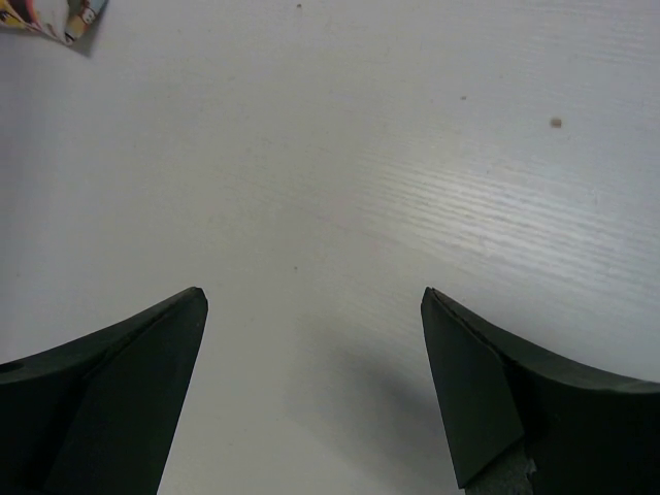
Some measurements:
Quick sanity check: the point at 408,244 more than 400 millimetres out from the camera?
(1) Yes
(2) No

2

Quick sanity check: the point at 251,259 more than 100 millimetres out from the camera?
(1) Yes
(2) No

1

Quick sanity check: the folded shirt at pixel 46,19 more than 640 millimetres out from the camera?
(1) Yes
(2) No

2

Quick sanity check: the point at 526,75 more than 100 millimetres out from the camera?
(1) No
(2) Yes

2

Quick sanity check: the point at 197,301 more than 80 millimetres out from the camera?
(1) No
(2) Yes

2

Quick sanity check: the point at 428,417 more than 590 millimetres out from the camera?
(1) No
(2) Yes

1

